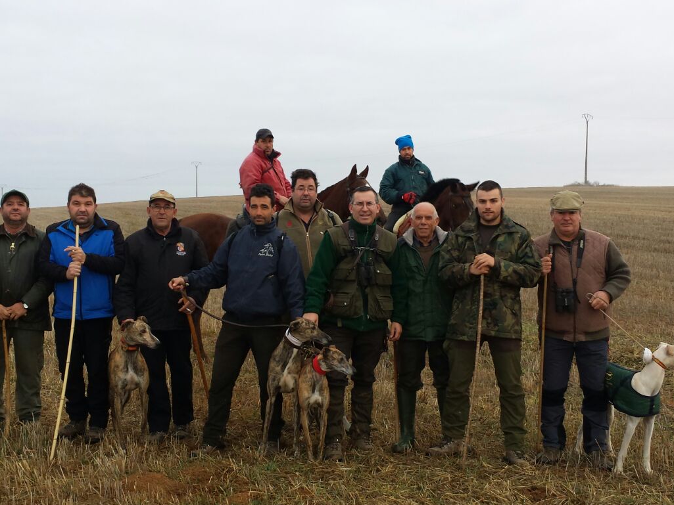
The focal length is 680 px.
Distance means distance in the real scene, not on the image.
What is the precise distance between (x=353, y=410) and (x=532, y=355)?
14.1 ft

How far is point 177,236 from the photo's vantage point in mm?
6484

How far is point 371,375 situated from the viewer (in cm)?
639

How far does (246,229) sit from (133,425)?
2.50m

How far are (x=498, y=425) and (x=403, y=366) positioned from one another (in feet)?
4.84

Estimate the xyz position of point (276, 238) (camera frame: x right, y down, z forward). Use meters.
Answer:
(-0.55, -0.13, 6.21)

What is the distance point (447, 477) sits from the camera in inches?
218

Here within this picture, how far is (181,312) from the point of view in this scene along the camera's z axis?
6.30 m

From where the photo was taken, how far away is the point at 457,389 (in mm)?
6253

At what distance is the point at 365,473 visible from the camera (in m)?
5.62

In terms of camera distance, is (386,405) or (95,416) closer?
(95,416)

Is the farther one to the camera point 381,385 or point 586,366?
point 381,385

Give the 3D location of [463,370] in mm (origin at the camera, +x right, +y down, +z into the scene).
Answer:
(1135, 1063, 6206)

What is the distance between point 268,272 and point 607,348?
308 cm

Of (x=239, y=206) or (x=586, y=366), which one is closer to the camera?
(x=586, y=366)

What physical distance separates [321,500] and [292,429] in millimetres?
2132

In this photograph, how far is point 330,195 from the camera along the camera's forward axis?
33.6 feet

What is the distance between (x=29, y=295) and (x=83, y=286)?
571 mm

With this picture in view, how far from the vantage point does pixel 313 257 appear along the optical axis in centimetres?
669

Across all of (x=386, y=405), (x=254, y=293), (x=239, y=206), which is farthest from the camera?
(x=239, y=206)

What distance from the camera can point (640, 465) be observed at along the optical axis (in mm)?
6053

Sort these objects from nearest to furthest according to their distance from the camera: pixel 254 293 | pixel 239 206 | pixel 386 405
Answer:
pixel 254 293 < pixel 386 405 < pixel 239 206

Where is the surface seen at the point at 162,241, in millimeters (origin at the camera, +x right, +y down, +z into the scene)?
(-1657, -99, 6392)
